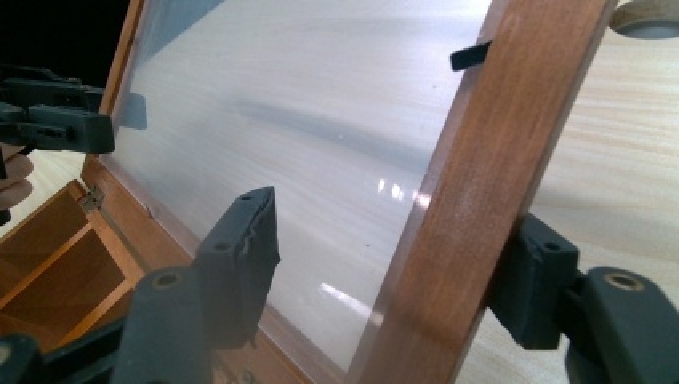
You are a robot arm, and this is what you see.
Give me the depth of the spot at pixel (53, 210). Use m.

0.226m

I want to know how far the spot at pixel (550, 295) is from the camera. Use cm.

6.7cm

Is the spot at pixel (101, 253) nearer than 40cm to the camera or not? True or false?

true

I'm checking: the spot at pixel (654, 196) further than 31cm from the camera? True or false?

false

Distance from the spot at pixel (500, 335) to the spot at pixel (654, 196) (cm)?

9.0cm

